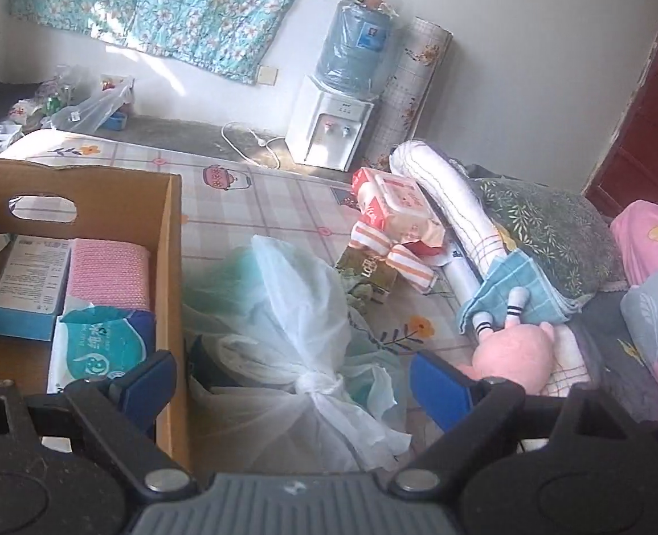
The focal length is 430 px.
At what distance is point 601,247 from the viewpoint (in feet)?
2.568

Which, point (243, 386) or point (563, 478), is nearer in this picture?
point (563, 478)

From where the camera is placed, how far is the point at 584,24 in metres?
1.851

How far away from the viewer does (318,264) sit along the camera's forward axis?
376 mm

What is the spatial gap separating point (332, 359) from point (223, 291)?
11.0cm

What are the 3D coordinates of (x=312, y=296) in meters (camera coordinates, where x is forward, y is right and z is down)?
(0.320, -0.012, 0.022)

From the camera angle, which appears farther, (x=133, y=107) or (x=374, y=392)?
(x=133, y=107)

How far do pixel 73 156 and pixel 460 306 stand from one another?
610 mm

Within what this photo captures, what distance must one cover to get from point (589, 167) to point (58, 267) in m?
3.179

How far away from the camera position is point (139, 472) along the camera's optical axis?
6.0 cm

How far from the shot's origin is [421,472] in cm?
6.4

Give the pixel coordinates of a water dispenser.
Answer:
[335,118]

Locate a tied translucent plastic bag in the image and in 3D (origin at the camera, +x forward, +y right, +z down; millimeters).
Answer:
[290,323], at (301, -27, 40)

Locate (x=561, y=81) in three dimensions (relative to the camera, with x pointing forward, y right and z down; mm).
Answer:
(2080, 1406, -1081)

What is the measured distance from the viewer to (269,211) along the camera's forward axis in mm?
600

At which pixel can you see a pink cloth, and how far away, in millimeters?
[107,275], 361 millimeters

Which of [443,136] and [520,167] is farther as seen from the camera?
[520,167]

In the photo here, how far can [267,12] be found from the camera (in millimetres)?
1549

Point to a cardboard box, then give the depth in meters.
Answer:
(172, 267), 0.287 meters

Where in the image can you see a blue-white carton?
(29,281)

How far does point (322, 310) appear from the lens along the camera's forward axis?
31.5 centimetres
